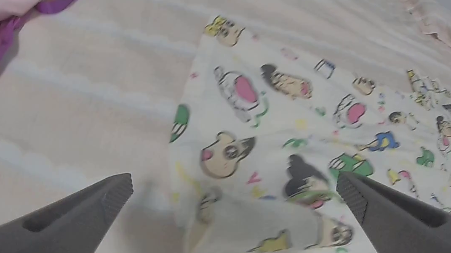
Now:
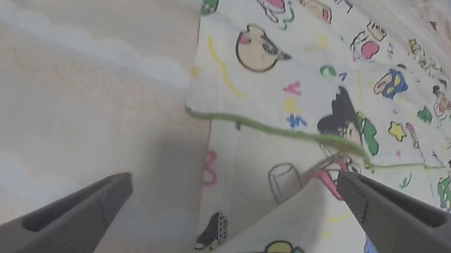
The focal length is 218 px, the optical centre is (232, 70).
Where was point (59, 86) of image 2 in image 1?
hidden
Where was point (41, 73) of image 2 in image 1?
hidden
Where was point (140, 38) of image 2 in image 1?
[124, 169]
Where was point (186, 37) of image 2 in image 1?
[163, 161]
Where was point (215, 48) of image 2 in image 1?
[189, 168]
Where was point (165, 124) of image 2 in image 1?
[152, 242]
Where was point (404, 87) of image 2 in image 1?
[395, 145]
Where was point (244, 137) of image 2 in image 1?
[219, 244]
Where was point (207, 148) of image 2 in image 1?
out of view
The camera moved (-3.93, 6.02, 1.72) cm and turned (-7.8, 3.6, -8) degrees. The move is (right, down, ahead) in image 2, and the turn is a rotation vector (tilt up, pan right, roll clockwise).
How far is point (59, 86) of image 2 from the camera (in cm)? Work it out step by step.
Match in image 1: hidden, so can't triangulate
Depth by eye ≈ 9.2 cm
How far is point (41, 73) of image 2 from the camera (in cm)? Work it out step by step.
Match in image 1: hidden, so can't triangulate
Depth by eye ≈ 9.0 cm
